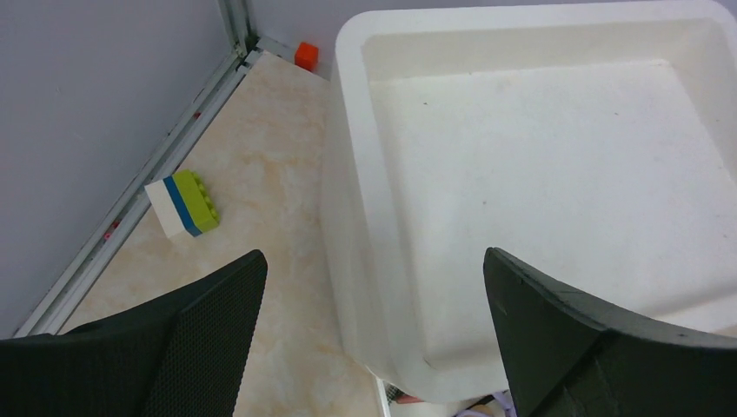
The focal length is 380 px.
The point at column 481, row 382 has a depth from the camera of 7 inches.
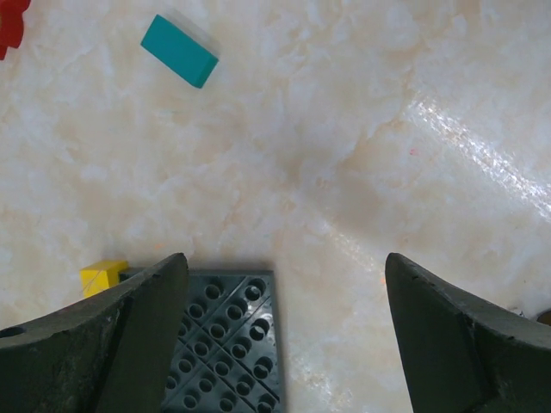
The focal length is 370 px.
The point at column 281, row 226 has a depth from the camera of 11 inches.
